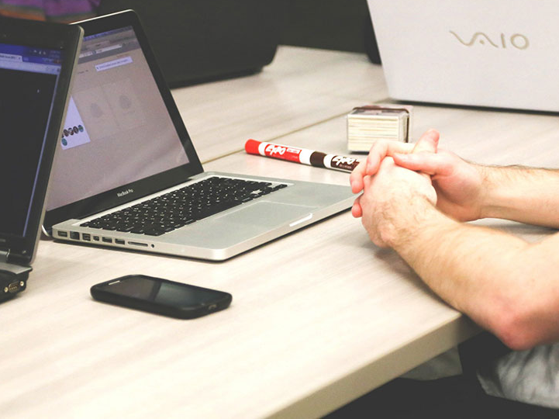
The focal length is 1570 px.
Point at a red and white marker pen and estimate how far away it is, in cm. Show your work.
Location: (301, 155)
Edge pixels: (243, 145), (358, 164)
Span in the image = sqrt((358 - 243)^2 + (164 - 145)^2) = 117 px
Actual span: about 13.6 cm
Depth = focal length * actual span / span in the image = 1570 * 13.6 / 117 = 182.5 cm
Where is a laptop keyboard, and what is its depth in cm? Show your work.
Location: (184, 206)
Edge pixels: (82, 225), (284, 184)
Span in the image = sqrt((284 - 82)^2 + (225 - 184)^2) = 206 px
Actual span: about 21.9 cm
Depth = focal length * actual span / span in the image = 1570 * 21.9 / 206 = 166.9 cm
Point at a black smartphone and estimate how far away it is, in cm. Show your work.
Location: (162, 297)
Edge pixels: (91, 288), (229, 304)
Span in the image = sqrt((229 - 91)^2 + (304 - 288)^2) = 139 px
Actual span: about 12.7 cm
Depth = focal length * actual span / span in the image = 1570 * 12.7 / 139 = 143.4 cm
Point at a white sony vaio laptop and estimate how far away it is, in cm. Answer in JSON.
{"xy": [502, 37], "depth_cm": 201.3}
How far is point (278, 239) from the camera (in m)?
1.592
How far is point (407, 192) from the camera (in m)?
1.575
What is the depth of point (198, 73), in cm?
229.7
